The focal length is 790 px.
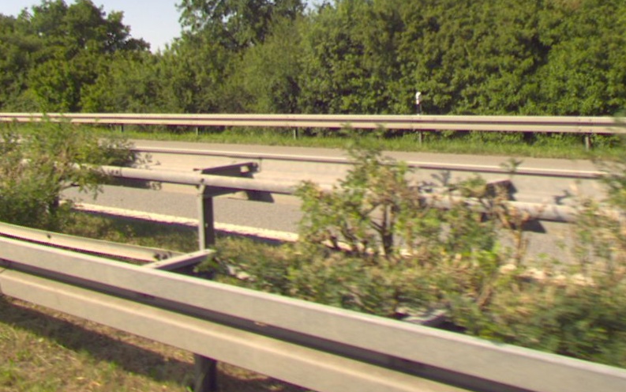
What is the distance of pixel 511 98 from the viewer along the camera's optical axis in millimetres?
18608

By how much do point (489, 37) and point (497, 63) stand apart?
134 cm

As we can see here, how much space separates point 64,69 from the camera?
33702mm

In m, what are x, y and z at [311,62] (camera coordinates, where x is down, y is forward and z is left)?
(-3.91, 23.50, 0.04)

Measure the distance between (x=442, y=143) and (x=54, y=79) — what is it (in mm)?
22375

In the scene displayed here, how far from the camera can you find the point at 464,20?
21194 millimetres

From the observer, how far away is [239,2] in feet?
137

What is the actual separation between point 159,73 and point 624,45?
18.3m

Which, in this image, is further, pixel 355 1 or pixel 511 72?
pixel 355 1

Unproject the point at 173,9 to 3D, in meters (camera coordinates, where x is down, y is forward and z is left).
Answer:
(-10.43, 44.64, 8.08)

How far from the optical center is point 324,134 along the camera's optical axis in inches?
925

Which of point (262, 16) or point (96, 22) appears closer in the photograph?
point (262, 16)

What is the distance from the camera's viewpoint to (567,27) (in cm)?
1871

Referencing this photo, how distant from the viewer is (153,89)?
29954 millimetres

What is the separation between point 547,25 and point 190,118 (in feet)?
46.6

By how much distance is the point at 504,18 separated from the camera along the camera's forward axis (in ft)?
66.4

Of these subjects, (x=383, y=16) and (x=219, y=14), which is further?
(x=219, y=14)

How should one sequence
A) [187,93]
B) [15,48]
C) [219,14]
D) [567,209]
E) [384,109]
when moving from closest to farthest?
1. [567,209]
2. [384,109]
3. [187,93]
4. [15,48]
5. [219,14]

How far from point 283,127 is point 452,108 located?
14.6ft

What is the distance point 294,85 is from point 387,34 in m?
3.80

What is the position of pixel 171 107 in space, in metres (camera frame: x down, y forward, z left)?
(-3.13, 28.49, 5.13)

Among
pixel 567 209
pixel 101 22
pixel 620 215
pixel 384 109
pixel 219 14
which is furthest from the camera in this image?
pixel 101 22

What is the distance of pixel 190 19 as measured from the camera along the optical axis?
4353 centimetres
